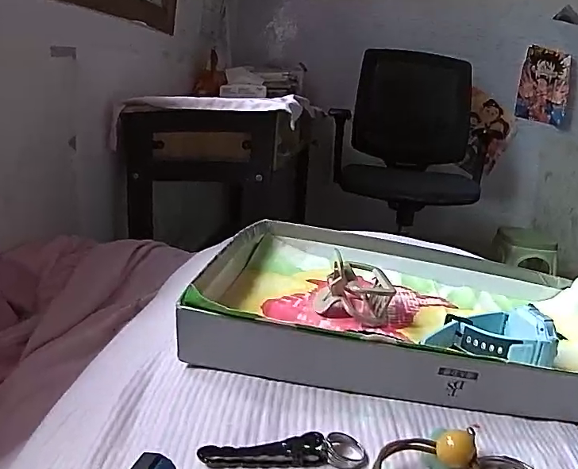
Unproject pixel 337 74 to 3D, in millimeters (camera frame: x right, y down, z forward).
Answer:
(191, -722, 2107)

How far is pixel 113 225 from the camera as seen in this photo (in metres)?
1.125

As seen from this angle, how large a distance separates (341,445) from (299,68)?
202.2cm

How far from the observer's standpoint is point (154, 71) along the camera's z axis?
1.296 meters

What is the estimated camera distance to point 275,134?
1.065 metres

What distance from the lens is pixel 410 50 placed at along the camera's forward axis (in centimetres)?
205.4

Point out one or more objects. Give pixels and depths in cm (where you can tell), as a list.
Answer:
- ring (347,451)
- shallow grey box (433,375): 25.4 cm
- yellow bead (456,449): 19.3 cm
- desk (219,157): 109.4 cm
- black office chair (410,141): 189.5 cm
- blue watch (501,336)

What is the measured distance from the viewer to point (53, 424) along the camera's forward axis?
24.2cm

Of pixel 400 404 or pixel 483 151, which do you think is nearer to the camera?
pixel 400 404

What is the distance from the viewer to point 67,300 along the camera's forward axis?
0.668 m

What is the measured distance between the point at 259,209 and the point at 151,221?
1084 millimetres

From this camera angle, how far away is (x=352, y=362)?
0.261m

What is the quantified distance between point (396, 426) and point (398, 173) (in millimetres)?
1580

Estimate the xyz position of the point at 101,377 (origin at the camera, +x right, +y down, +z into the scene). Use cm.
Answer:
(-12.5, 8.7, 29.3)

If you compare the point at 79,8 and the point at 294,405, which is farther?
the point at 79,8

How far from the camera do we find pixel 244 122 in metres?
1.058

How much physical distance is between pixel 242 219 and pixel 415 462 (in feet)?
6.655

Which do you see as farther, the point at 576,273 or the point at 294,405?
the point at 576,273
